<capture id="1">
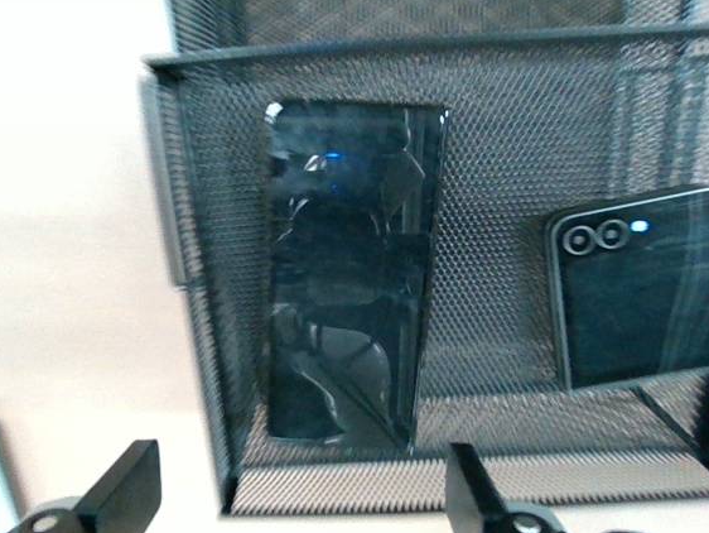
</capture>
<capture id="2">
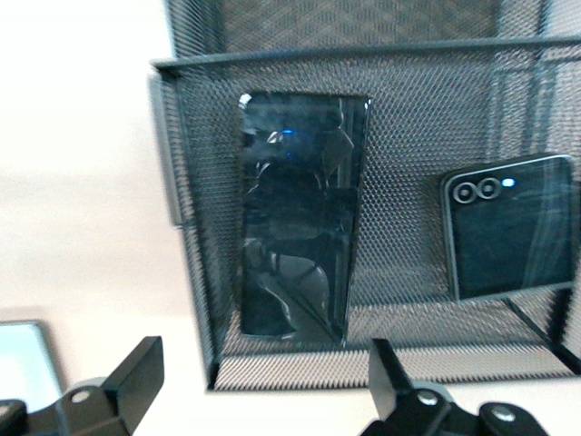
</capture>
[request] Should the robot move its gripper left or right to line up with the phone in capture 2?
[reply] right
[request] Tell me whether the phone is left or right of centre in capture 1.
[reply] right
